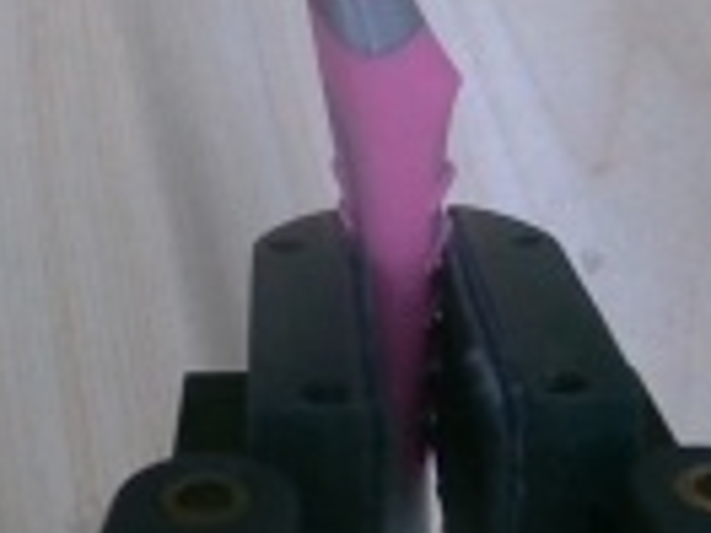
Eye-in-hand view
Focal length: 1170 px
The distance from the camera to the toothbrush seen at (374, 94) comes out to 10.1 cm.
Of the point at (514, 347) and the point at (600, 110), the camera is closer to the point at (514, 347).
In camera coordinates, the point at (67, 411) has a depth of 17.5 cm.
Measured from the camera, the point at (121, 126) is 18.5 cm away.
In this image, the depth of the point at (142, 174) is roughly 18.4 cm.
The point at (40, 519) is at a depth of 17.1 cm.
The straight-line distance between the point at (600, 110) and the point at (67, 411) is 9.5 cm.
